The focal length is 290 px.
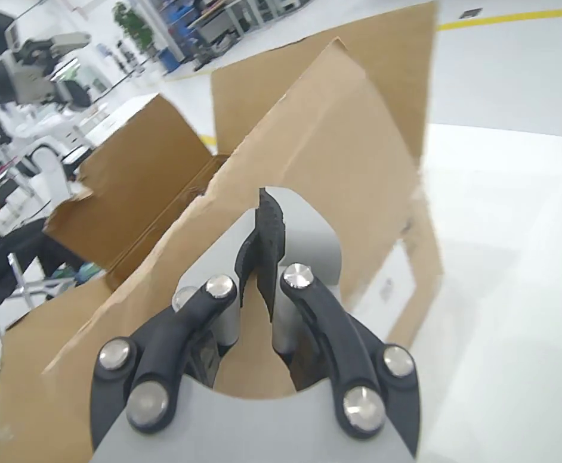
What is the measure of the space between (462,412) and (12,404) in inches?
14.52

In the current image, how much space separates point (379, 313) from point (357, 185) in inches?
4.22

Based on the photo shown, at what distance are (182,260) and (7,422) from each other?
22.2cm

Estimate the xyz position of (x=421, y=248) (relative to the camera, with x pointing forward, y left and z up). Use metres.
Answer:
(0.257, -0.122, -0.015)

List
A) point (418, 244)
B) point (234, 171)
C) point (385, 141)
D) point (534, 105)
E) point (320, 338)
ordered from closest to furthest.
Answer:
point (320, 338) → point (234, 171) → point (385, 141) → point (418, 244) → point (534, 105)

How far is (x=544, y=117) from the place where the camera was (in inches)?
43.32

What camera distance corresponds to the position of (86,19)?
5.321 meters

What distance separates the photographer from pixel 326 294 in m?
0.083

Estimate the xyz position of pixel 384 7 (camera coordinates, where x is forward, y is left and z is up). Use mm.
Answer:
(2556, -983, 2115)

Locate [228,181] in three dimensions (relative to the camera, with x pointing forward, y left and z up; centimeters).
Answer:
(13.0, 2.5, 2.2)

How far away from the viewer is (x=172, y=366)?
6.5cm

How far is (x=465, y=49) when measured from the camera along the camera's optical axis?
1.599 meters

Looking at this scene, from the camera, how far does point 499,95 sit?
127.7 cm

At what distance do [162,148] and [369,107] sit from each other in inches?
11.61

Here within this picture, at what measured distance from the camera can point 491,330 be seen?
0.903 feet

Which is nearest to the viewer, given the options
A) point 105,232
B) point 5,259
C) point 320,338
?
point 320,338

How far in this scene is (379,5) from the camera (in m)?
2.667

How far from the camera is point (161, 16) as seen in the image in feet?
16.610

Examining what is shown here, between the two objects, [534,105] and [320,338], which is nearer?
[320,338]

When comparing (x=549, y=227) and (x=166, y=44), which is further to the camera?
(x=166, y=44)

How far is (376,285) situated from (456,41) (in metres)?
2.166

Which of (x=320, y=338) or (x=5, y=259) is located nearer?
(x=320, y=338)

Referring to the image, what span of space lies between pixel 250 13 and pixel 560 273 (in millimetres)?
5646
